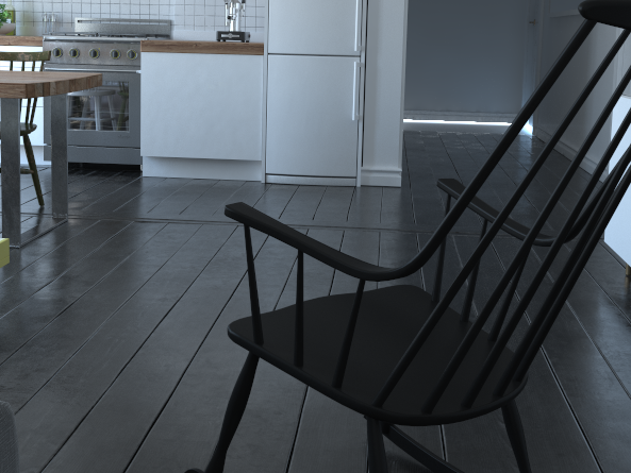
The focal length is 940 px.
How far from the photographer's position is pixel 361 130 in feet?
19.0

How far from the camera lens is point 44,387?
2.51 metres

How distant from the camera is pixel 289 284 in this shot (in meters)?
3.58

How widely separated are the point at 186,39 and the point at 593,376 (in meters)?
4.47

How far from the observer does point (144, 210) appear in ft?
16.1

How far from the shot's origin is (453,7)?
10.3 metres

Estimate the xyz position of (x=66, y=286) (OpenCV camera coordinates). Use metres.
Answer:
(-0.91, 0.18, 3.46)

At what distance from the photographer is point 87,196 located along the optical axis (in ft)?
17.4

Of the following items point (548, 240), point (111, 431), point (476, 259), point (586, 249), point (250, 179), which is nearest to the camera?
point (476, 259)

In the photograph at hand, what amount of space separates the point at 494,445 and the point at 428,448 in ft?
0.52

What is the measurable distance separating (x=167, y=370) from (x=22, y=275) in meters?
1.19

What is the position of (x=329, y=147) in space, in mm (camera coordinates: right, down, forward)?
(86, -559, 5817)

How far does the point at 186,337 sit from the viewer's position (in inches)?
116

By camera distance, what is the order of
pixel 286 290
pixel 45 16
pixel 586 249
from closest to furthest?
pixel 586 249 < pixel 286 290 < pixel 45 16

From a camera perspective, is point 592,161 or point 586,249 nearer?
point 586,249

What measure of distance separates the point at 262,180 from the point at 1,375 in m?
3.45

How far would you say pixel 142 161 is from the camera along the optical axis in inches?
242

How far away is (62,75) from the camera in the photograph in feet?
14.6

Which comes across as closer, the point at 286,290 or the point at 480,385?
the point at 480,385

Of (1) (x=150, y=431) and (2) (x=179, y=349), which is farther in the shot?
(2) (x=179, y=349)

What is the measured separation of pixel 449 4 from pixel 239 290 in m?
7.57

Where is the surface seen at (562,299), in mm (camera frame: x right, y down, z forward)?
(423, 106, 1631)

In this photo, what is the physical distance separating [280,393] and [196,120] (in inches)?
142
